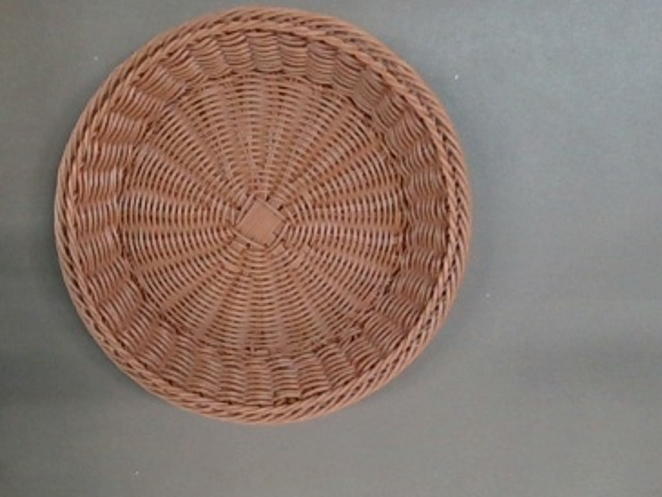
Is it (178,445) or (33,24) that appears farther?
(178,445)

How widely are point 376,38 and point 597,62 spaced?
0.575 feet

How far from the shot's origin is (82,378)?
56.0 cm

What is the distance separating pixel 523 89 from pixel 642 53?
0.281 feet

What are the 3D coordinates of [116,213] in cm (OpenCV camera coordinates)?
(-16.4, -2.7, 52.6)

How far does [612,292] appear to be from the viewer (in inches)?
22.80

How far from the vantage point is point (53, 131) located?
52.6 cm

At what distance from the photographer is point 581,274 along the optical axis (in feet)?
1.887

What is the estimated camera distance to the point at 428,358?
57.7 centimetres

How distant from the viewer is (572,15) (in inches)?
21.37

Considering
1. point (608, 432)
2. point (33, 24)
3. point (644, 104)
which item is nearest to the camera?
point (33, 24)

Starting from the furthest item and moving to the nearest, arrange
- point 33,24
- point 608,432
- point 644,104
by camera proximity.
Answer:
1. point 608,432
2. point 644,104
3. point 33,24

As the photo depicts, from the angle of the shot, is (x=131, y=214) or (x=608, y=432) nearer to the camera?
(x=131, y=214)

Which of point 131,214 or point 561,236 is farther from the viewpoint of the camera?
point 561,236

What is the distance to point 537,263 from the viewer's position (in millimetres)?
571

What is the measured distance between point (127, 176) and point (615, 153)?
36.4 cm

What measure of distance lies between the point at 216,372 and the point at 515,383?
243 mm

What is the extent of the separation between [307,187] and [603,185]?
22.2cm

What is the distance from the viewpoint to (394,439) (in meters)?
0.587

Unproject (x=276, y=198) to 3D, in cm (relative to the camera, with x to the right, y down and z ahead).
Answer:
(-4.2, -3.7, 53.4)

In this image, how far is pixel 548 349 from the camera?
583 mm

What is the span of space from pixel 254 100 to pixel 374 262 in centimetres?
15.0

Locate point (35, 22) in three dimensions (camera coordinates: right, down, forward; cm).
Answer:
(-21.9, -16.8, 51.3)
